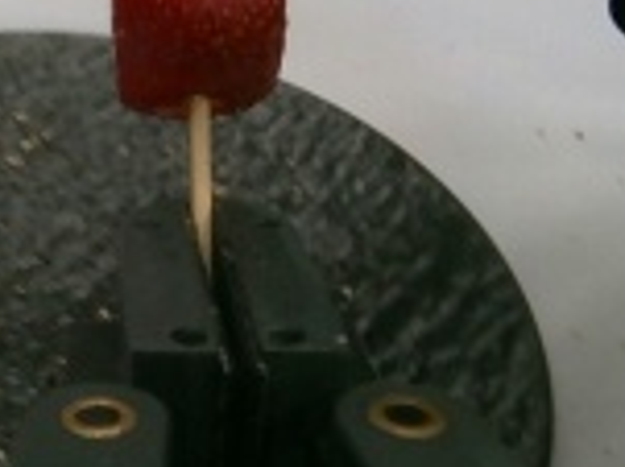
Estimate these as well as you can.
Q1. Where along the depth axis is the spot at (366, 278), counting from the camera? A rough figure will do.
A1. about 9 in

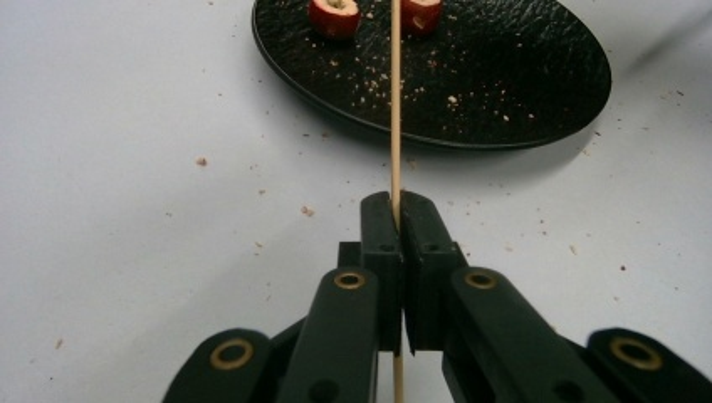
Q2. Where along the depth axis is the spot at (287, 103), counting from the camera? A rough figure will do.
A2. about 8 in

